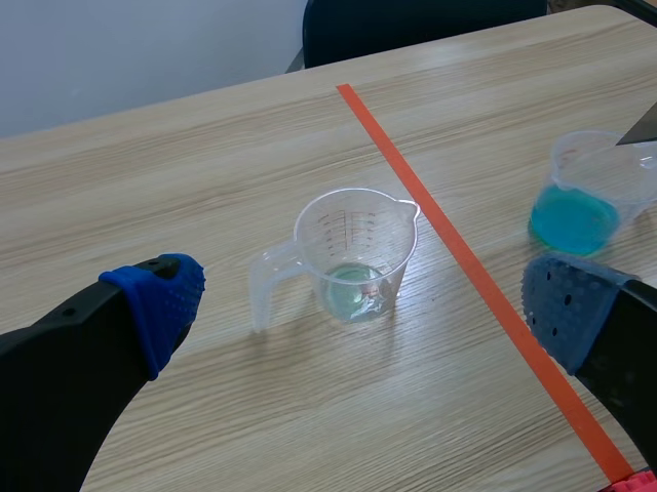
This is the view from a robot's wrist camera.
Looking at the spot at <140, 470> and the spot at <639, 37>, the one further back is the spot at <639, 37>.
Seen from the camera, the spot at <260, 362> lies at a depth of 0.336 m.
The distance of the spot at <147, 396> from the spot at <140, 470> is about 0.055 m.
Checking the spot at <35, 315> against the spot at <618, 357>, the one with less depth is the spot at <618, 357>.
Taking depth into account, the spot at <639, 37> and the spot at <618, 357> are 0.785 m apart.
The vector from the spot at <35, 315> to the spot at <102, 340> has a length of 0.374 m.
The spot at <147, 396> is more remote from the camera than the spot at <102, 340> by 0.245 m.
